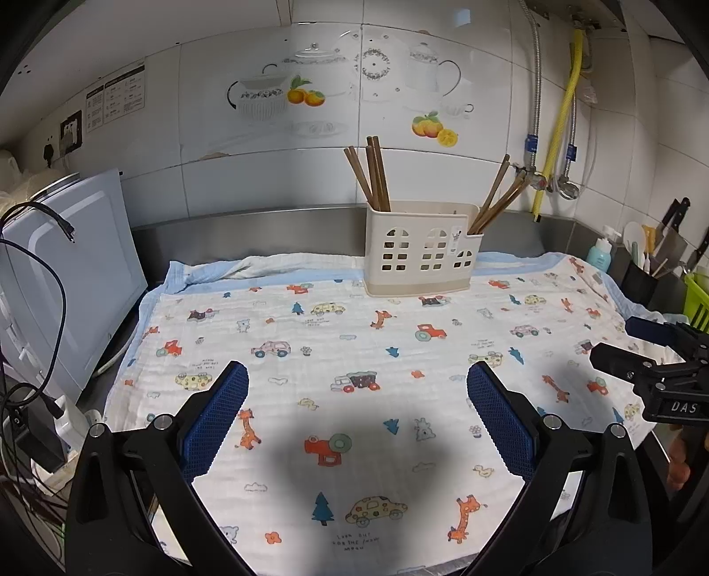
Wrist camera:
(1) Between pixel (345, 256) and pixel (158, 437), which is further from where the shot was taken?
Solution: Pixel (345, 256)
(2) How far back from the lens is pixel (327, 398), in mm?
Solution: Approximately 276 mm
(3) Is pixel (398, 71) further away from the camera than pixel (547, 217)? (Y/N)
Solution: N
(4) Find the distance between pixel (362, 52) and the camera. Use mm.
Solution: Approximately 346 mm
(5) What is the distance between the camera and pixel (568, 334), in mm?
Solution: Approximately 358 mm
